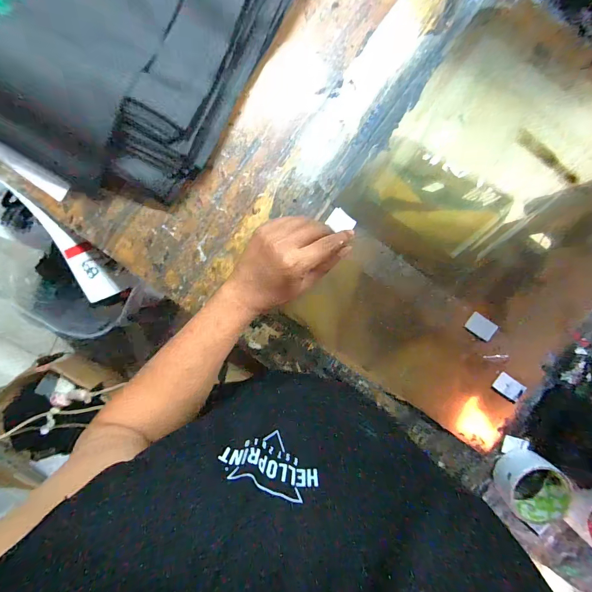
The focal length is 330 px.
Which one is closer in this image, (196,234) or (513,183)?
(196,234)

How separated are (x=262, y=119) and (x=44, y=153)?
30.0 centimetres

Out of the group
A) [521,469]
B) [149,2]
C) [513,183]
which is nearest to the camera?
[149,2]

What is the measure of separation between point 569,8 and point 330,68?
14.43 inches

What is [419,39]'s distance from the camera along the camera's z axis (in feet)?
1.56

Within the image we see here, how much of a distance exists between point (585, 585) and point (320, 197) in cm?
71.0

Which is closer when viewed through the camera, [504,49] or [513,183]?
[504,49]

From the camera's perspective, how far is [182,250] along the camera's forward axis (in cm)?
47.8

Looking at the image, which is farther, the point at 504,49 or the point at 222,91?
the point at 504,49

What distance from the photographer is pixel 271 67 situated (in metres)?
0.47

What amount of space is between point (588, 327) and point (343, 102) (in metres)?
0.49

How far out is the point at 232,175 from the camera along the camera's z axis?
0.48m

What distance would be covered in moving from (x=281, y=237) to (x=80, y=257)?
0.35 meters

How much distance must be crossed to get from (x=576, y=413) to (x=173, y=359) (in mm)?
579

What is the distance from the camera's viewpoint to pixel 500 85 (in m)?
0.61

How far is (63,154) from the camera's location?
450mm

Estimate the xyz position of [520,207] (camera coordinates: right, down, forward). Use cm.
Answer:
(46.3, -18.2, 68.3)

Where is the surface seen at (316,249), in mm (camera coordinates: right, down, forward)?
(21, -48, 342)

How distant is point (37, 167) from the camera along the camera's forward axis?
0.46 m

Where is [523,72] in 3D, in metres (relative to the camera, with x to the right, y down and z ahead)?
(0.393, -0.386, 0.571)

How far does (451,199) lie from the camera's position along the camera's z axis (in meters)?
0.79

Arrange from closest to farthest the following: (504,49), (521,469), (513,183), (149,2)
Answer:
(149,2)
(521,469)
(504,49)
(513,183)

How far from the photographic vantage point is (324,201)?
48.1cm
